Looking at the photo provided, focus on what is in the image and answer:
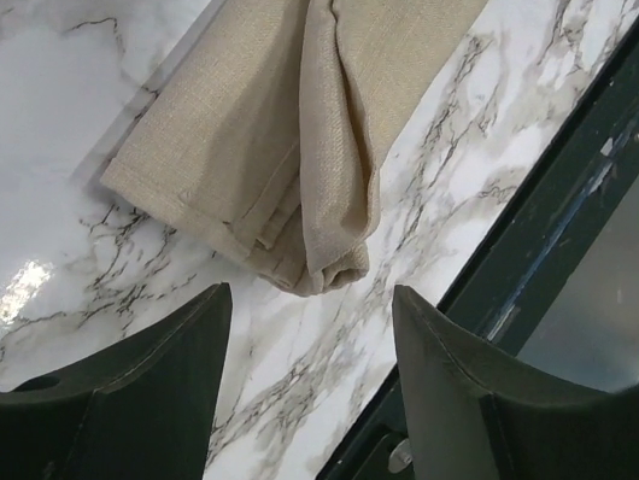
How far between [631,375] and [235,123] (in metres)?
0.699

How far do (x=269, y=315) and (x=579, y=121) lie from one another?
278 millimetres

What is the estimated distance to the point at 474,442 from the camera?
66mm

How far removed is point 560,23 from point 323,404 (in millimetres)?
282

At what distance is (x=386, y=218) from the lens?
0.263 m

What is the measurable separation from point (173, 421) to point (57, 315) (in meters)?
0.109

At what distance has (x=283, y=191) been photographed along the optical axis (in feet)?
0.640

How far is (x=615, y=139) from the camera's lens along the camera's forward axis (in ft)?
1.274

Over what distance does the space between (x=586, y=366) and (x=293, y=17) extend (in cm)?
52.0

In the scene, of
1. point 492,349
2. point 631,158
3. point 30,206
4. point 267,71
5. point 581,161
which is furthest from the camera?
point 631,158

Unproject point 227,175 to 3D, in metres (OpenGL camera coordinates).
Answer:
(-0.036, 0.025, -0.184)

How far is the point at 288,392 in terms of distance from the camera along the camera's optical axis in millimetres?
266

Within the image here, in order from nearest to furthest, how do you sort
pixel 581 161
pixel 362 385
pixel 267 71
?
pixel 267 71 < pixel 362 385 < pixel 581 161

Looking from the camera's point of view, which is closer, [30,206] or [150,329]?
[150,329]

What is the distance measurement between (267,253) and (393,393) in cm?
18.0

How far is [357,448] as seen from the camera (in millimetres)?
324

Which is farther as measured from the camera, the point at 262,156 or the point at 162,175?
the point at 262,156

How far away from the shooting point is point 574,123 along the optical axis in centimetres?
34.6

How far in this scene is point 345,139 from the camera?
0.157m

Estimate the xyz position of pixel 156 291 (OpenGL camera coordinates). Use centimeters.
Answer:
(-6.8, -2.1, -19.9)

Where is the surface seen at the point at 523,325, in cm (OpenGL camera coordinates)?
(17.5, -7.3, -39.8)

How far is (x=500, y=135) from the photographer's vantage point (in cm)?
29.8
